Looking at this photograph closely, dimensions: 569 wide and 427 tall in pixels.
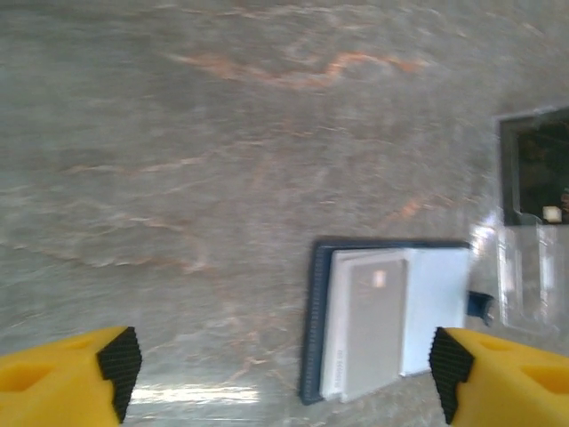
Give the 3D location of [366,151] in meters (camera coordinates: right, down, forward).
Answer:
(0.057, -0.041, 0.229)

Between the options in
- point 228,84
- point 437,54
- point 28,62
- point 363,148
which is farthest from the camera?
point 437,54

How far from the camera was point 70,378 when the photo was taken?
66mm

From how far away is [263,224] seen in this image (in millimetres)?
197

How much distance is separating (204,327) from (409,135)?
18.6 centimetres

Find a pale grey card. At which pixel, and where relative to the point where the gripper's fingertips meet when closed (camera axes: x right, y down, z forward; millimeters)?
(373, 325), offset (61, 39, 139)

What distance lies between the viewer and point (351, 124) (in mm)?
221

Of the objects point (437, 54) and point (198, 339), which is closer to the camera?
point (198, 339)

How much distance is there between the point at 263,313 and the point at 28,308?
0.114 m

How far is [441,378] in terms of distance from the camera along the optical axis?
8.8 cm

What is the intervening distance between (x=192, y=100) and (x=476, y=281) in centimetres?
27.9

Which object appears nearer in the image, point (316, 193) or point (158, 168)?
point (158, 168)

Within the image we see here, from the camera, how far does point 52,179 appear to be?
0.146m

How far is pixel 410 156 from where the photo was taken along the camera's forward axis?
9.83 inches

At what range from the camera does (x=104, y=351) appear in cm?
7.7

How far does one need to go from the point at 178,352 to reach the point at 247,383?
49 mm

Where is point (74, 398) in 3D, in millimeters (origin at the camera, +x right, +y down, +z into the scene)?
(-40, 36, 67)

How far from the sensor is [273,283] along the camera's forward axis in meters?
0.204
